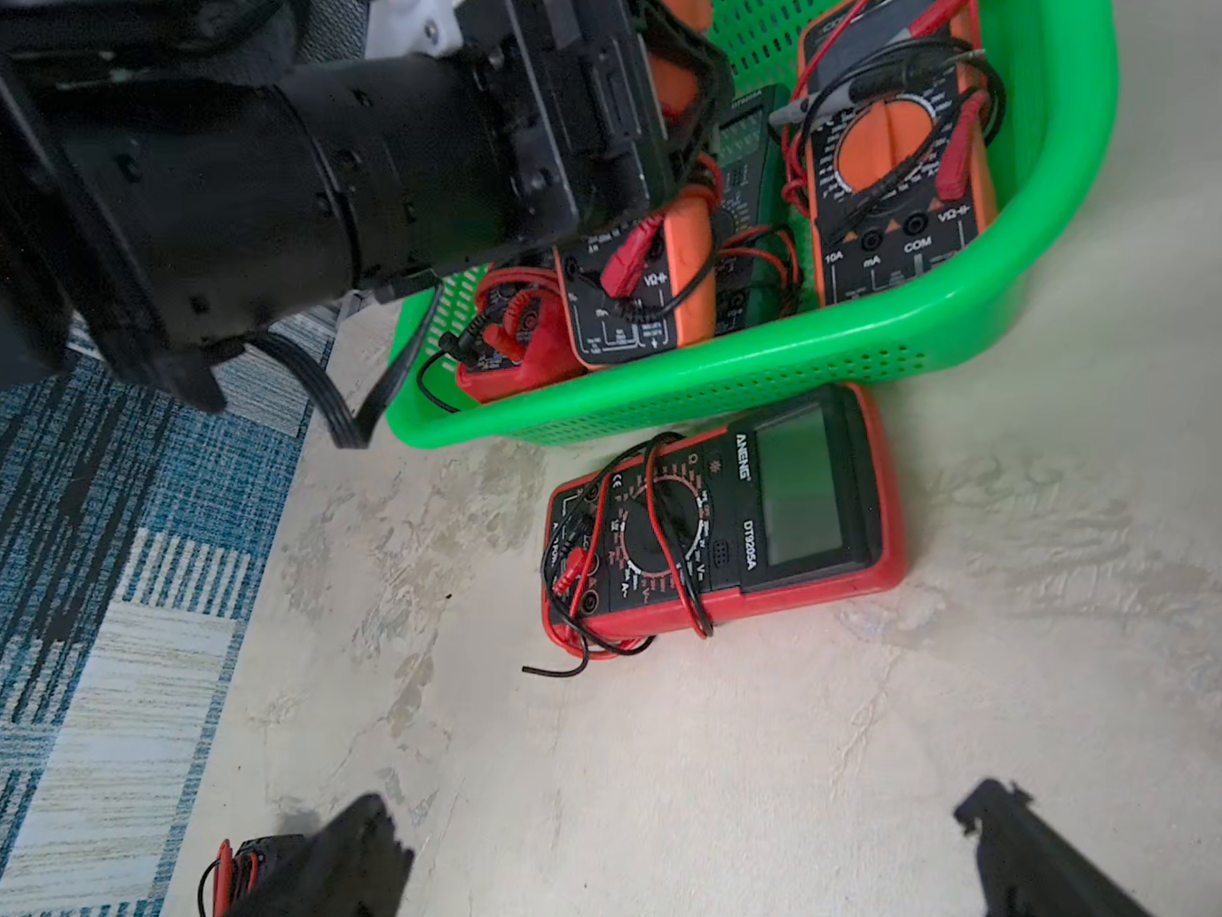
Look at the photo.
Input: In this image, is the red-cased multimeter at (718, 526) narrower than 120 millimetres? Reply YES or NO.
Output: YES.
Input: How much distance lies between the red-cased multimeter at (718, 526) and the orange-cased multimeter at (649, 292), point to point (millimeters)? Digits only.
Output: 101
